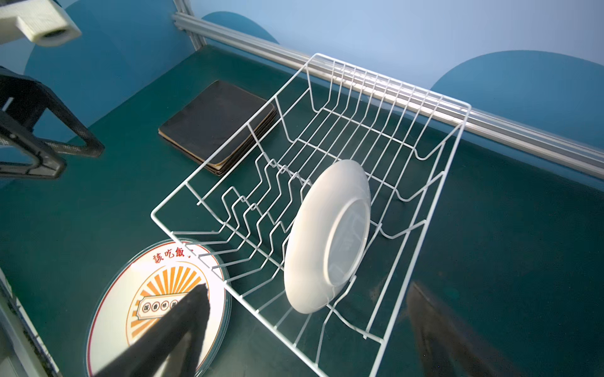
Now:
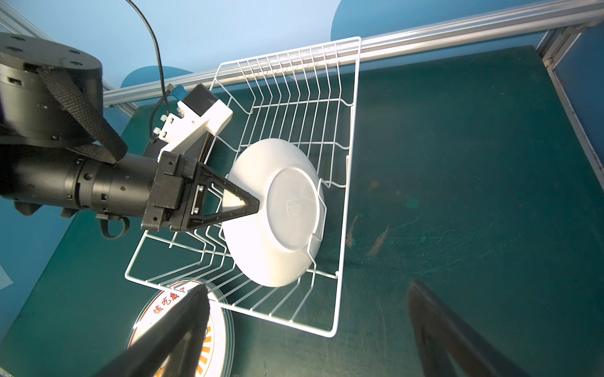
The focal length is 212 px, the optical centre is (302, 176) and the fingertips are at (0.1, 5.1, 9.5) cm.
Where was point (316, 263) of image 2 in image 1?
[337, 302]
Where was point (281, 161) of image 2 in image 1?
[359, 191]
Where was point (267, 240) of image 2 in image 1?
[322, 265]
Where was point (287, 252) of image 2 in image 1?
[329, 284]
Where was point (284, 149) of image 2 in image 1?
[363, 179]
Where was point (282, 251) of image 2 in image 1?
[325, 281]
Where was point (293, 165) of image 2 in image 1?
[365, 200]
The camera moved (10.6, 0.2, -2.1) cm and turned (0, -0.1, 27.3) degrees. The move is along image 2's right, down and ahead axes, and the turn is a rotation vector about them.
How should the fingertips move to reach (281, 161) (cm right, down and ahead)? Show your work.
In image 1: (359, 191)
Lens distortion: small
With the camera's turn undone = (359, 191) rotated by (0, 0.1, -27.3) degrees = (360, 163)
Shift in x = 360 - 281 = 79 px
Pixels from centre = 360 - 302 = 58 px
Depth = (focal length · move right - pixels from centre · move ahead) / shift = (212 · 10.6 - 58 · (-2.1)) / 79 = (2247.2 - (-121.8)) / 79 = 2369 / 79 = 30.0 cm
Right of the camera = (x - centre x) · depth / focal length = (281 - 302) · 30.0 / 212 = -3.0 cm
Down from the camera = (y - centre y) · depth / focal length = (161 - 176) · 30.0 / 212 = -2.1 cm
From the fingertips = (right, down, depth) - fingertips = (-3.0, -2.1, 30.0) - (0.1, 5.1, 9.5) = (-3.1, -7.2, 20.5) cm
Between the fingers? no
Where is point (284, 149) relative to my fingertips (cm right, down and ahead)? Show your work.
In image 1: (363, 179)
Lens distortion: small
With the camera's turn undone = (363, 179) rotated by (0, 0.1, -27.3) degrees = (358, 151)
Shift in x = 358 - 284 = 74 px
Pixels from centre = 358 - 302 = 56 px
Depth = (focal length · move right - pixels from centre · move ahead) / shift = (212 · 10.6 - 56 · (-2.1)) / 74 = (2247.2 - (-117.6)) / 74 = 2364.8 / 74 = 32.0 cm
Right of the camera ≈ -2.6 cm
Down from the camera ≈ -3.9 cm
From the fingertips = (right, down, depth) - fingertips = (-2.6, -3.9, 32.0) - (0.1, 5.1, 9.5) = (-2.7, -9.0, 22.5) cm
Between the fingers? no
